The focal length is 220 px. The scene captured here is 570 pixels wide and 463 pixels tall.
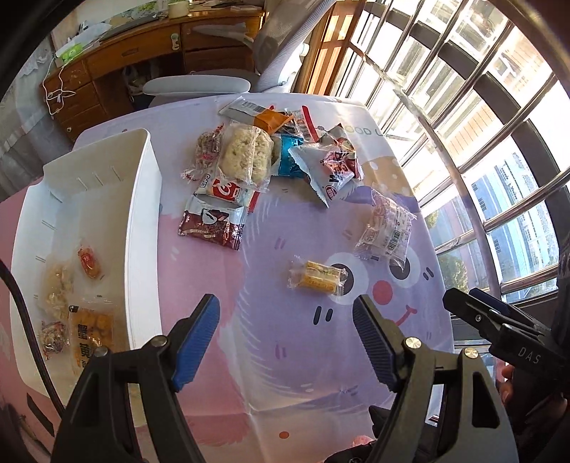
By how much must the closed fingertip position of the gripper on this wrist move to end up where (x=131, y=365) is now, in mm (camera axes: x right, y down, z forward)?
(-59, 13, -71)

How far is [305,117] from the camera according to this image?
13.62 inches

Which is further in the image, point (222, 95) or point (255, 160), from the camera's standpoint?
point (222, 95)

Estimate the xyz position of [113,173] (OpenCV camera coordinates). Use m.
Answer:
(-0.250, -0.100, 0.240)

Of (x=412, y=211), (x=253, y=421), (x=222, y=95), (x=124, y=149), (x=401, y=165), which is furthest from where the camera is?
(x=401, y=165)

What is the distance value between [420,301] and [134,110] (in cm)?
172.9

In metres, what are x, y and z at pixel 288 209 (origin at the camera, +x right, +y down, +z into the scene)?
(0.007, -0.041, 0.283)

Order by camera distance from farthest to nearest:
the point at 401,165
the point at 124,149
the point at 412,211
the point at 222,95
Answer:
the point at 401,165 > the point at 222,95 > the point at 412,211 > the point at 124,149

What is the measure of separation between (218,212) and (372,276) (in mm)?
209

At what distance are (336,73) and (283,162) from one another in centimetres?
65.1

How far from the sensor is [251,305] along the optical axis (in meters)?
0.237

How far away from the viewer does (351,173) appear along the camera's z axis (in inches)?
11.42

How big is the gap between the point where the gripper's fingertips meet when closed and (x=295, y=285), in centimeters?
12.3

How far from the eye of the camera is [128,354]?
6.4cm

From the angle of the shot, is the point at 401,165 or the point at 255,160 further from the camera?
the point at 401,165

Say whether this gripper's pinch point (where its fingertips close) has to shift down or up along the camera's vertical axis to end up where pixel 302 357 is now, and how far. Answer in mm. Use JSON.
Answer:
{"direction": "down", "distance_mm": 97}

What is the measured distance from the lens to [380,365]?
0.238ft

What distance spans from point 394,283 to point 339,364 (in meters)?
0.132

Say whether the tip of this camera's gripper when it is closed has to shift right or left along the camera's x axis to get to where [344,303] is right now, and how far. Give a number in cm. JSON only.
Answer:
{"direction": "right", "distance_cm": 7.5}

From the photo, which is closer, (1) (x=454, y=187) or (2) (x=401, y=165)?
(1) (x=454, y=187)

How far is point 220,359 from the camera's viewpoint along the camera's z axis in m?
0.211

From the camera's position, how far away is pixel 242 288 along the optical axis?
242 millimetres

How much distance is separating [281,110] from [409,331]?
1.378 ft

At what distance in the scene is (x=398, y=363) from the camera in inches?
2.50

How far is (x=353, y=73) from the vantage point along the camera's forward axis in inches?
21.01

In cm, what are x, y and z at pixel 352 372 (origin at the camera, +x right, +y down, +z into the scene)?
(8.4, 16.0, 22.5)

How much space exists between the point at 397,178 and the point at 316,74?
0.596 meters
